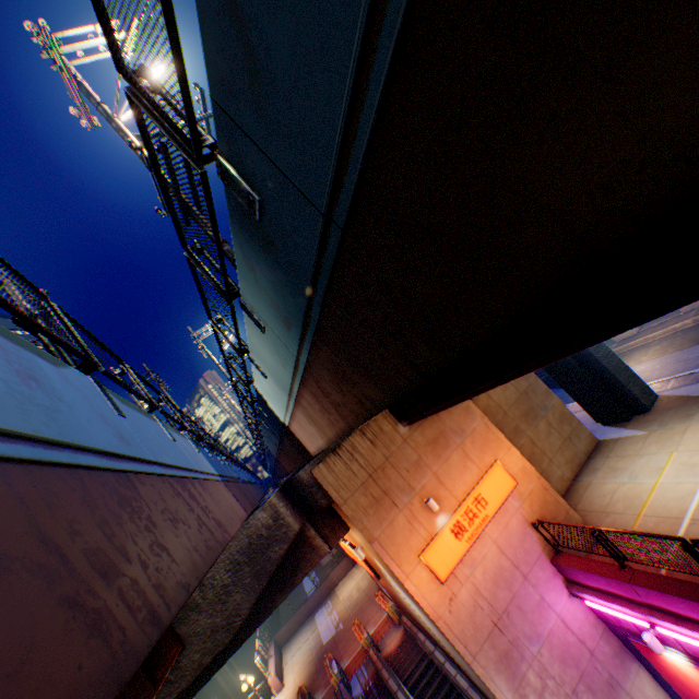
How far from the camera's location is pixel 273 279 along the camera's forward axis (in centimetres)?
372

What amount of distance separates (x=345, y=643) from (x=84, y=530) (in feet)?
77.6

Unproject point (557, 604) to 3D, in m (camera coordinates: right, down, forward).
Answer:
(7.04, 8.63, 11.82)

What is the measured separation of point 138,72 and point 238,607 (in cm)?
1244

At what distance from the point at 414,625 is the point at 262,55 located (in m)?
19.5

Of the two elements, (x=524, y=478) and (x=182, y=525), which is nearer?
(x=182, y=525)

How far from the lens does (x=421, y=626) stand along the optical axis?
15.9 meters

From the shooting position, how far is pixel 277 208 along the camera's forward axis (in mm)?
2730

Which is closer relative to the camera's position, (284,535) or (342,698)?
(284,535)

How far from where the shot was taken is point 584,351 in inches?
683

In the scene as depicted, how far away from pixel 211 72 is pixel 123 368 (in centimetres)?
583

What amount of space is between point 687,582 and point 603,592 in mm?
3006

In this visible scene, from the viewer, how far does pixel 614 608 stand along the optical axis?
10.5 m

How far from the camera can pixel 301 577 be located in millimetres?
12117

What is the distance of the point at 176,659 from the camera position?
31.5ft

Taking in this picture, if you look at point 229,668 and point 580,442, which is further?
point 229,668

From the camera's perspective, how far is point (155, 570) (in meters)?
2.22

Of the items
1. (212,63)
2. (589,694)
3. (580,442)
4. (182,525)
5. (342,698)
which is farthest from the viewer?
(580,442)

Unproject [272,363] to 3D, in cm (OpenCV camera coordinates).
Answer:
(-138, 25, 628)

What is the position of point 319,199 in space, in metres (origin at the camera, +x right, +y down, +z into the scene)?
(-0.19, -0.97, 2.25)

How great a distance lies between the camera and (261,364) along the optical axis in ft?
23.4

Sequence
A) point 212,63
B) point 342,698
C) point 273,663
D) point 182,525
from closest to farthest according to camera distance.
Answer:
1. point 212,63
2. point 182,525
3. point 342,698
4. point 273,663

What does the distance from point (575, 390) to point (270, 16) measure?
2130 centimetres
